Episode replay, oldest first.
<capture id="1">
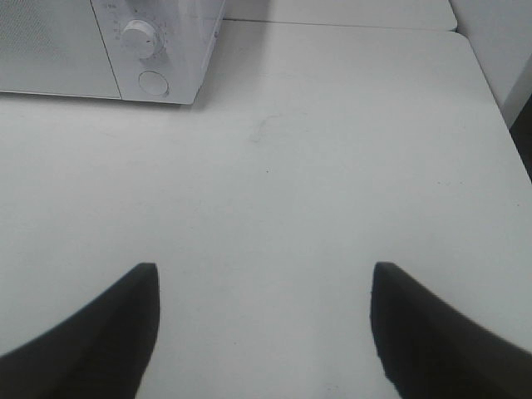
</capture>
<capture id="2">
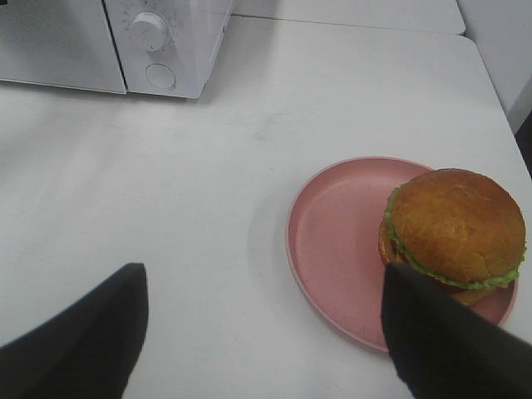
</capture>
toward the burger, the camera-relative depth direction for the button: closer
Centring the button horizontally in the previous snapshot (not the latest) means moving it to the right.
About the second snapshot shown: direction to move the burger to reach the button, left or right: left
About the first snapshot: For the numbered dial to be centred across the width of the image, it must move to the right.
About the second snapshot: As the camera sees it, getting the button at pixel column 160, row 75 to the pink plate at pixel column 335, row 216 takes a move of 19.7 cm right, 16.3 cm down and 8.3 cm back.
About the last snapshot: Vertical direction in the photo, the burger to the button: up.
